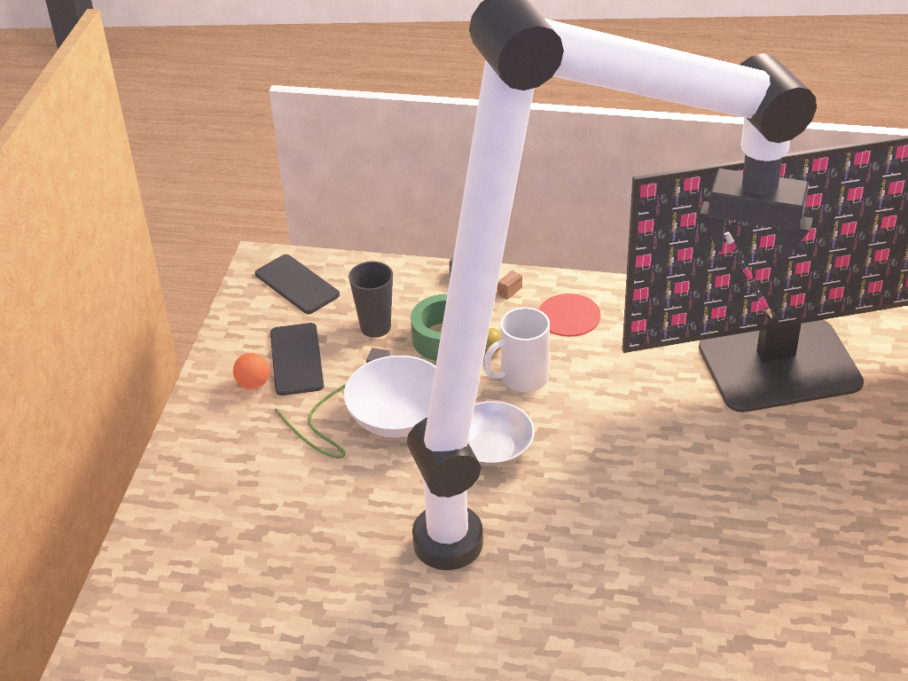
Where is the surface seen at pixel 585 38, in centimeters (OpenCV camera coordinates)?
(13.9, -31.9, 152.9)

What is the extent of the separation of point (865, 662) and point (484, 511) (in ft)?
1.807

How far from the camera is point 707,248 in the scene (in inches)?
80.70

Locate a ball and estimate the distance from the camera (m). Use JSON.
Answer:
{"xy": [251, 371], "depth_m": 2.212}

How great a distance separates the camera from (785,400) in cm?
217.9

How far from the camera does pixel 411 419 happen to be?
7.164 feet

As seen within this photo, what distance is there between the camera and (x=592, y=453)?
2.125 m

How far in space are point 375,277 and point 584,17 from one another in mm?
2495

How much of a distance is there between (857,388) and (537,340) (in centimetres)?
49.3

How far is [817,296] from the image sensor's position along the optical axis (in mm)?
2158

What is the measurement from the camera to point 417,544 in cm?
196.9

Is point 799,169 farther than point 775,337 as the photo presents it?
No

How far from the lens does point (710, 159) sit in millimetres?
2582

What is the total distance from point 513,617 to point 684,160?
1026 millimetres

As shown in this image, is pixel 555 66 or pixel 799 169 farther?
pixel 799 169

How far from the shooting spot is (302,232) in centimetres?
286.7

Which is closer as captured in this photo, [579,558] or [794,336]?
[579,558]

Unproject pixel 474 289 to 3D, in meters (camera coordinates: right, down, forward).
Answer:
(0.024, -0.059, 1.683)
